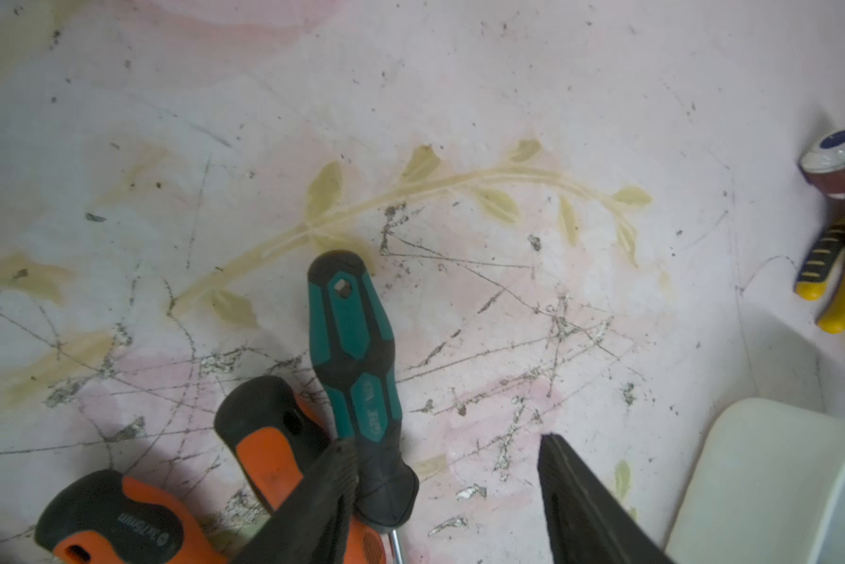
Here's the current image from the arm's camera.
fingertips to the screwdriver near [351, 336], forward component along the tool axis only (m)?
0.034 m

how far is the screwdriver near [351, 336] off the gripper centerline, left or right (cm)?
Left: 3.6 cm

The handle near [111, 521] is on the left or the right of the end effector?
Left

